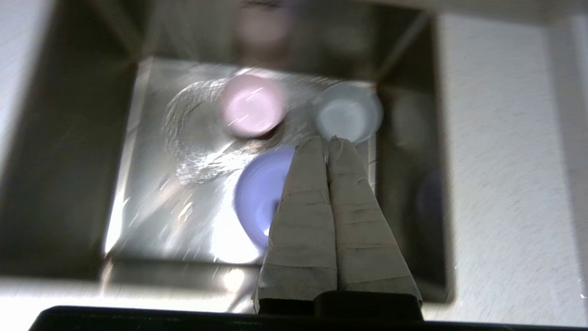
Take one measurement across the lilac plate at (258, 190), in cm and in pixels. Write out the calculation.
Real size ≈ 15.6 cm
Opposite edges: (246, 232), (270, 150)
Size in the image = sqrt((270 - 246)^2 + (232 - 150)^2) = 85 px
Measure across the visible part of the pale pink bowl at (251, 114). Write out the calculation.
Real size ≈ 12.1 cm
Opposite edges: (251, 75), (251, 137)
Size in the image = 137 - 75 = 62 px
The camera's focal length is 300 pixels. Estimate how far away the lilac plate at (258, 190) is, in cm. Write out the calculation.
Depth = focal length * real size / size in the image = 300 * 15.6 / 85 = 55.1 cm
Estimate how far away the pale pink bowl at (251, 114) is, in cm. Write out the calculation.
Depth = focal length * real size / size in the image = 300 * 12.1 / 62 = 58.5 cm
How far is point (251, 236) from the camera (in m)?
0.508
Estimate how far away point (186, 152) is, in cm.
56.8
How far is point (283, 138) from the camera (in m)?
0.586
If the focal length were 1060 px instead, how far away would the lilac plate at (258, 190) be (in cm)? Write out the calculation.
Depth = focal length * real size / size in the image = 1060 * 15.6 / 85 = 194.5 cm
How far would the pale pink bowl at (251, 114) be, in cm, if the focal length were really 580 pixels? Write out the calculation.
Depth = focal length * real size / size in the image = 580 * 12.1 / 62 = 113.2 cm
